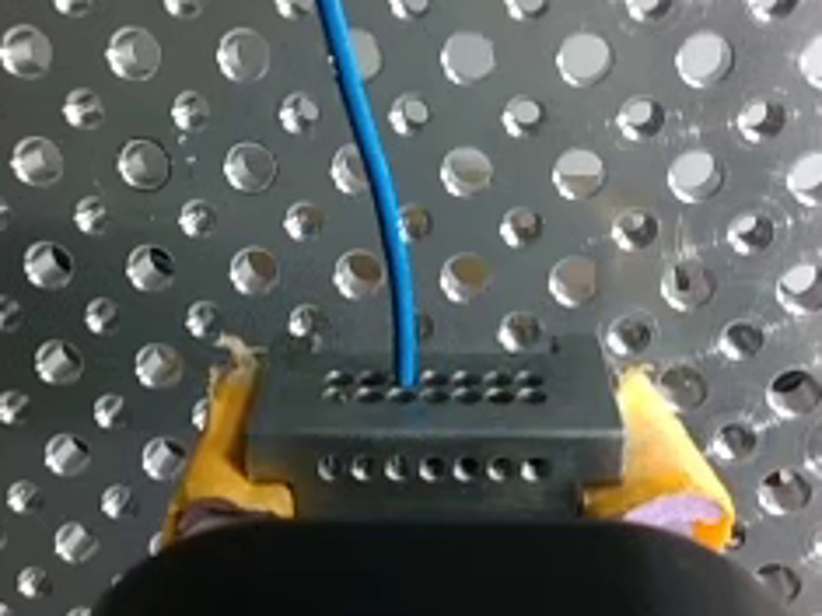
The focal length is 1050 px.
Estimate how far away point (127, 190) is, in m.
0.197
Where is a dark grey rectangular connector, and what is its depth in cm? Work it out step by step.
Location: (487, 442)
Endpoints: (250, 427), (620, 427)
Apparent size = 620 − 250 = 370 px
Real size ≈ 4.4 cm
Depth = focal length × real size ÷ apparent size = 1050 × 4.4 ÷ 370 = 12.5 cm
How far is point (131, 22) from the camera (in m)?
0.188
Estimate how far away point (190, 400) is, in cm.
20.8
